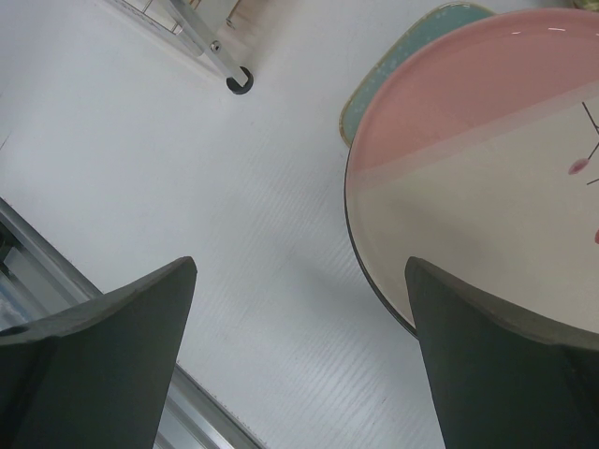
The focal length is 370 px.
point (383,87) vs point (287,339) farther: Point (287,339)
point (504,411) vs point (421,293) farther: Point (421,293)
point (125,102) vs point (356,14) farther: Point (125,102)
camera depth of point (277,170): 12.1 inches
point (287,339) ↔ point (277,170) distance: 5.4 inches
